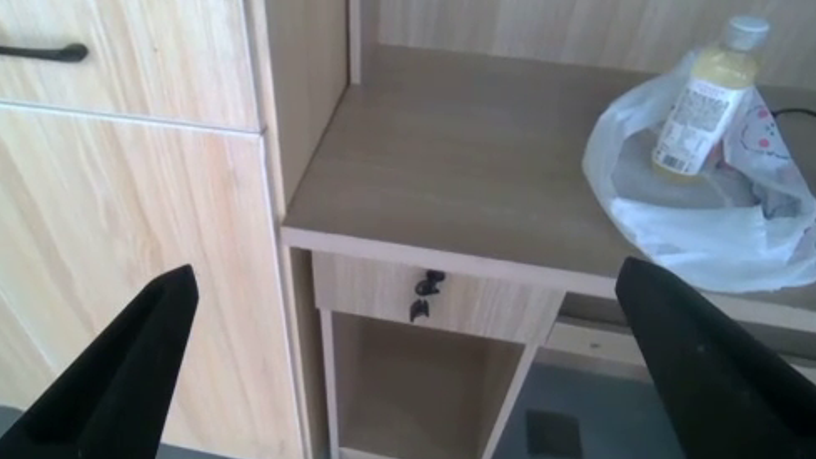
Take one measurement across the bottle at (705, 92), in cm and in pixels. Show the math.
Actual size ≈ 5.6 cm
Edge pixels: (687, 84), (736, 108)
Apparent size = √((736 - 687)² + (108 - 84)²) = 55 px
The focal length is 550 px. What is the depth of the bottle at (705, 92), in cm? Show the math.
Distance from the camera = focal length × actual size / apparent size = 550 × 5.6 / 55 = 56.0 cm
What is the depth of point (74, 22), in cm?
47.7
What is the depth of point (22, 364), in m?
0.95
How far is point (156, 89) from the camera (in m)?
0.51
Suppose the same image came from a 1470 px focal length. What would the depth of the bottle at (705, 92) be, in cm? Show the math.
Distance from the camera = focal length × actual size / apparent size = 1470 × 5.6 / 55 = 149.7 cm
